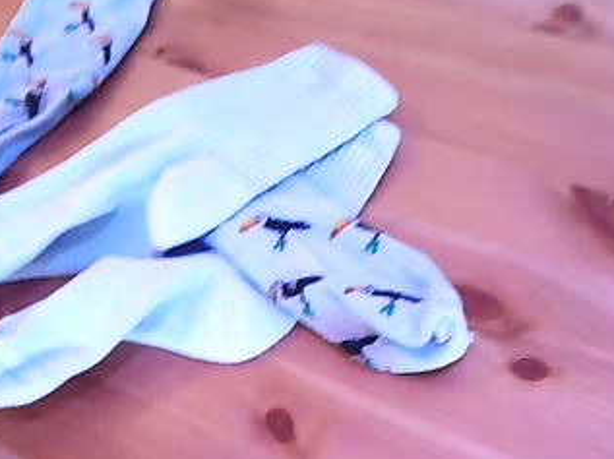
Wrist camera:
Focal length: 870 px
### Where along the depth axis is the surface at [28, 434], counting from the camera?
357mm

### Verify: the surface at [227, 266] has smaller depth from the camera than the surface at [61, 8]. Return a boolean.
True

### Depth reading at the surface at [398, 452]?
338mm

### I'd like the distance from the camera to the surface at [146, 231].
394mm

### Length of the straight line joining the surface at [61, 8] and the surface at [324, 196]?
234mm

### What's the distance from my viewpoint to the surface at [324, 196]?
410mm

